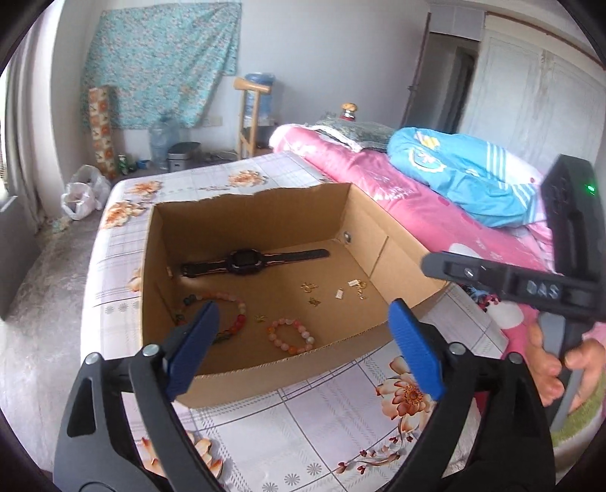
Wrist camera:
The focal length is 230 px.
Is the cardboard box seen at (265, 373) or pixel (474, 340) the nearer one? The cardboard box seen at (265, 373)
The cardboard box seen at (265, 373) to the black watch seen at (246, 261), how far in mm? Approx. 203 mm
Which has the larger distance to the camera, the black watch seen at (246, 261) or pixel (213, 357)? The black watch seen at (246, 261)
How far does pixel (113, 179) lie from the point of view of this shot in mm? Approx. 1315 mm
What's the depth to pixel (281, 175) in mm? Approx. 601 mm
